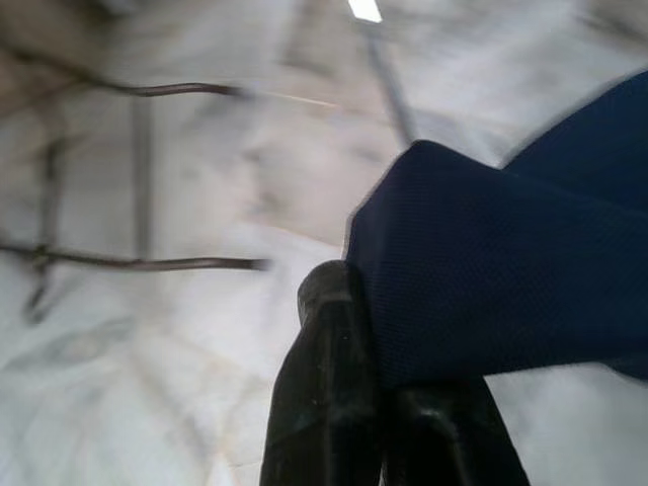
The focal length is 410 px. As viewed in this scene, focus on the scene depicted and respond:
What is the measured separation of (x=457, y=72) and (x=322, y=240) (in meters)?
0.454

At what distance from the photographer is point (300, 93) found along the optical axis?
955 mm

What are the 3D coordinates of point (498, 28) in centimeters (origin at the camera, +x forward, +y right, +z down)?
(86.7, 36.4, -45.5)

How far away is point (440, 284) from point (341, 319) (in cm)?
1.6

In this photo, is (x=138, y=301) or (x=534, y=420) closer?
(x=534, y=420)

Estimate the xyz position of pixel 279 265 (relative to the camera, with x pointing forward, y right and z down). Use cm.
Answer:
(83.9, -9.6, 4.6)

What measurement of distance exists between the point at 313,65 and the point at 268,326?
61.2 cm

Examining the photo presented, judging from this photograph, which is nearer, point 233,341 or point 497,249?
point 497,249

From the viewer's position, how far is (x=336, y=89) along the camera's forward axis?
0.928 meters

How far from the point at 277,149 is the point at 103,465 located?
744 millimetres

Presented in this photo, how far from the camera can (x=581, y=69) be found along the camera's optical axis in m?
0.810

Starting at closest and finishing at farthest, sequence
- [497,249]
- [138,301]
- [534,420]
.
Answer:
[497,249] → [534,420] → [138,301]

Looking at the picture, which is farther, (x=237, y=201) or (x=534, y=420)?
(x=237, y=201)

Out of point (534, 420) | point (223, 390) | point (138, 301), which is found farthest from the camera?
point (138, 301)

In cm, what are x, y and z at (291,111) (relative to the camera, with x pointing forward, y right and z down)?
(94.6, -8.3, -30.2)

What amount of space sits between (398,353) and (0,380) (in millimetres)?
1231

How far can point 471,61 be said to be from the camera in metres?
0.861

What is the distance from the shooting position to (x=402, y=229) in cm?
7.0

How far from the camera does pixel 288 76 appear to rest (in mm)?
984

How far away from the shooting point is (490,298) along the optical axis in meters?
0.062

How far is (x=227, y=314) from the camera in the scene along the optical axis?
84.0 cm

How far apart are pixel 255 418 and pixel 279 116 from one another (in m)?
0.646

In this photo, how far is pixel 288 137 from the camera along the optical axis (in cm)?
92.6
